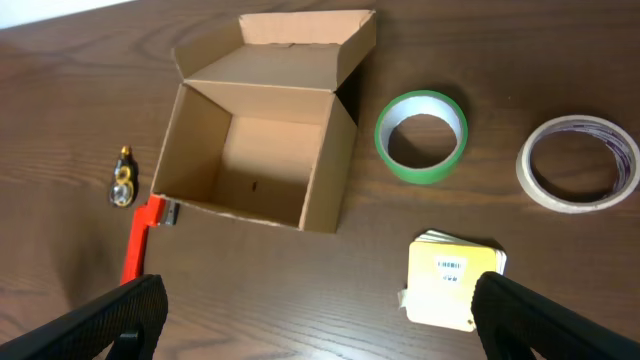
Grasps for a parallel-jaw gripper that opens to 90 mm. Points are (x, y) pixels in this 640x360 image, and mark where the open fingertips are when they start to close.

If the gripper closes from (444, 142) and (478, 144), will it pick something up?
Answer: Yes

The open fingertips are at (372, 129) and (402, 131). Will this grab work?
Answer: Yes

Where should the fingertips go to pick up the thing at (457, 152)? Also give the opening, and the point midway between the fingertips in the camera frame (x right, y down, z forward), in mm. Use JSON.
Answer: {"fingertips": [[444, 136], [475, 130]], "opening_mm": 29, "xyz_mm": [146, -46, 331]}

